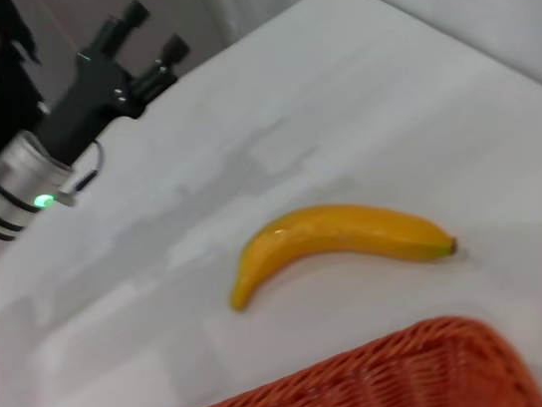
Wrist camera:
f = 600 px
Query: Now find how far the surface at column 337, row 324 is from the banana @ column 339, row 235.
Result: 7.2 cm
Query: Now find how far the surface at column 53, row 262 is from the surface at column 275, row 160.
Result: 26.0 cm
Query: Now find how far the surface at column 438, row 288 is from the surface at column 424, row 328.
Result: 12.0 cm
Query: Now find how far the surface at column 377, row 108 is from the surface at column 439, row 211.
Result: 16.0 cm
